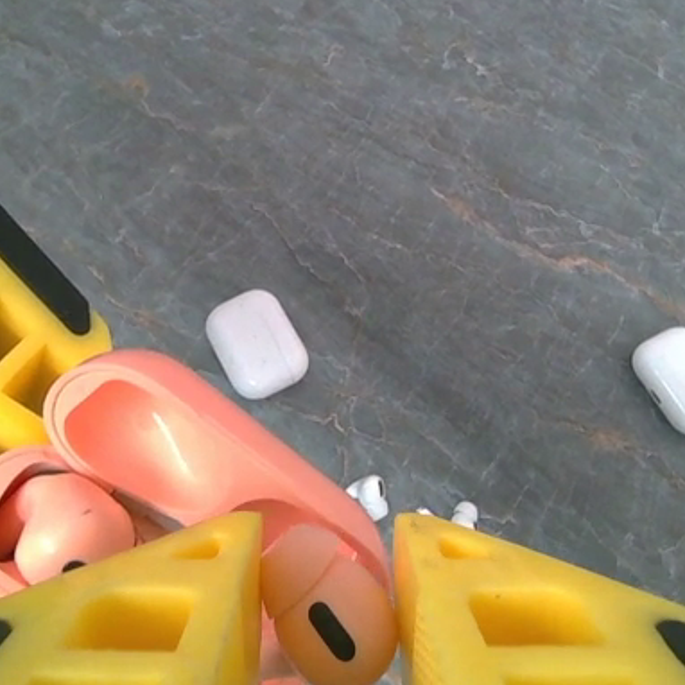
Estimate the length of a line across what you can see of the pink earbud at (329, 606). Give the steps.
Real size ≈ 1.4 cm
Opposite edges: (284, 651), (368, 570)
Apparent size = √((368 - 284)² + (651 - 570)²) = 117 px
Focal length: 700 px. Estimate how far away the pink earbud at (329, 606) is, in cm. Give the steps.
Distance = focal length × real size / apparent size = 700 × 1.4 / 117 = 8.4 cm
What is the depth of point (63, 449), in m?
0.103
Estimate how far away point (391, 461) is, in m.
0.376
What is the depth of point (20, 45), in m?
0.502
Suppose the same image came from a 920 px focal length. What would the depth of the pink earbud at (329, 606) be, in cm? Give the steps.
Distance = focal length × real size / apparent size = 920 × 1.4 / 117 = 11.0 cm
